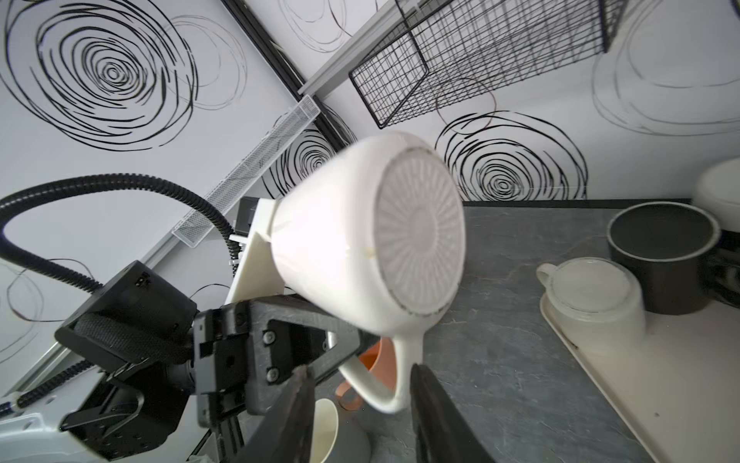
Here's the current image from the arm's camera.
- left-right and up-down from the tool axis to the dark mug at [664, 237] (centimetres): right 32.1, down 4.0
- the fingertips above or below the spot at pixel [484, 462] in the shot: above
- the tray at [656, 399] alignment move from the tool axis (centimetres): right 30.8, down 17.9
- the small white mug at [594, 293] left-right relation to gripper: right
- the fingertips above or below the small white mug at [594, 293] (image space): below
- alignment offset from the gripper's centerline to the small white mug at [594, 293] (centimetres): right 26.3, down 10.1
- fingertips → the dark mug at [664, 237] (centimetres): 36.7
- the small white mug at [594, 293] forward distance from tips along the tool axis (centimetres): 16.3
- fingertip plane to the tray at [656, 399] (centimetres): 10.0
